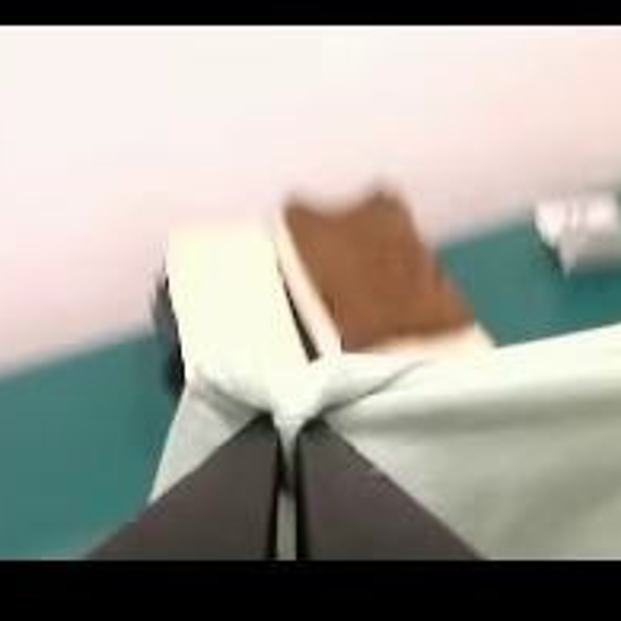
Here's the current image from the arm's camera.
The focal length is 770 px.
1. Based on this photo, what's the distance between the point at (x=227, y=211) and the point at (x=272, y=214), in mm?
61 millimeters
2. What's the length of the vector from the point at (x=409, y=173) to the point at (x=11, y=125), in mm?
507 millimeters
3. Report the point-to-point distance between the point at (x=507, y=84) and the point at (x=151, y=55). Use mm.
468 millimeters
4. Guess how far the point at (x=151, y=55) is from the lens. Use mm.
833 millimeters
5. Say whether the point at (x=504, y=74) sits closer to the lens than the point at (x=11, y=125) does. Answer yes or no.
No
